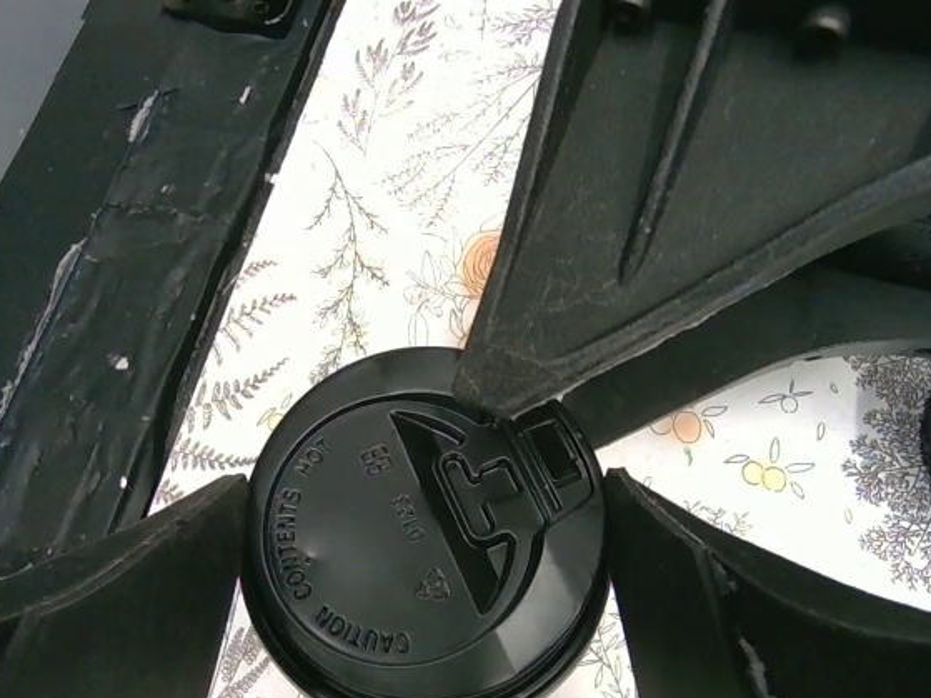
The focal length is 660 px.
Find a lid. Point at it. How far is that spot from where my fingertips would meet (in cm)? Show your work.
Where the fingertips would meet: pixel (424, 491), depth ≈ 14.9 cm
Lid: pixel (423, 582), depth ≈ 13.4 cm
Ahead = object depth − fingertip depth = 13.4 − 14.9 = -1.5 cm
Right of the fingertips ≈ 0.0 cm
Down from the fingertips ≈ 1.7 cm
Distance = √(ahead² + right² + down²) = √((-1.5)² + 0.0² + 1.7²) = 2.3 cm
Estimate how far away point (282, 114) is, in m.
0.318
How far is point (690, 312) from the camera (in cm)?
10.6
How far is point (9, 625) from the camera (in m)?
0.067
